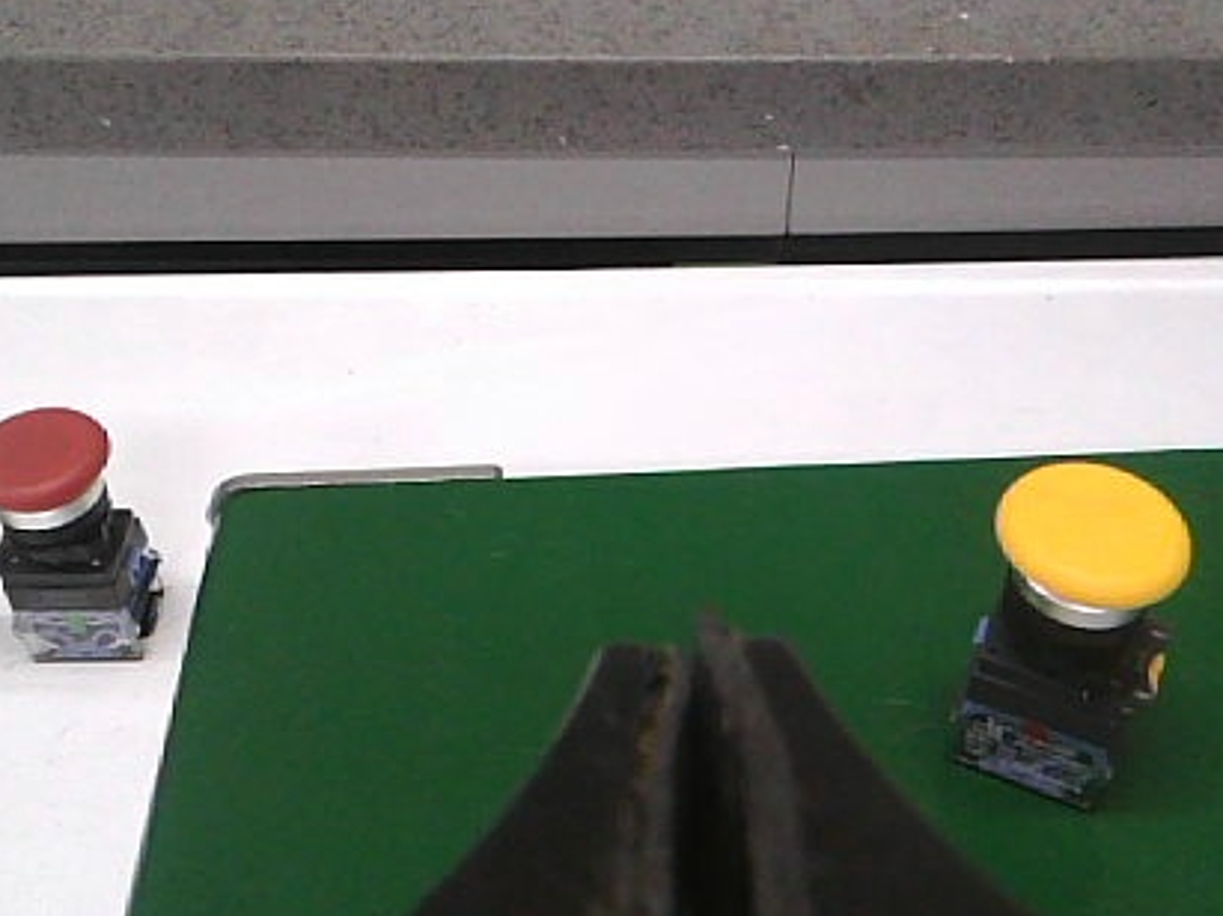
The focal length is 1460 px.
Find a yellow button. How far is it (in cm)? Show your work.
Location: (1087, 530)
Edge pixels: (998, 535), (1188, 535)
Apparent size = 1188 - 998 = 190 px
True size: about 3.9 cm
Distance = focal length * true size / apparent size = 1460 * 3.9 / 190 = 30.0 cm
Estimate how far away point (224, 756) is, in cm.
34.0
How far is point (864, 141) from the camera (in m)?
0.559
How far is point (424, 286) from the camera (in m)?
0.584
